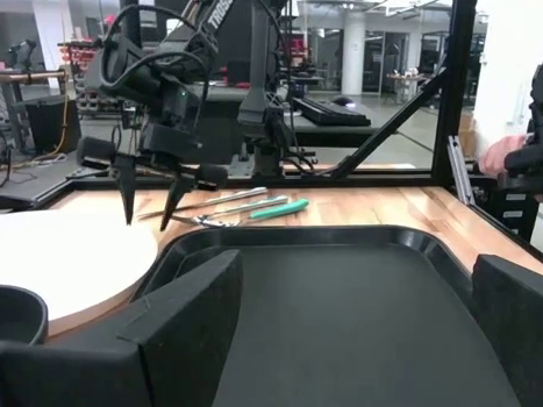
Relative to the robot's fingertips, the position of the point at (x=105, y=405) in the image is lower.
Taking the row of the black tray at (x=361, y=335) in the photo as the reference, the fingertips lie above it.
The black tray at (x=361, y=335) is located 279 mm from the end effector's fingertips.
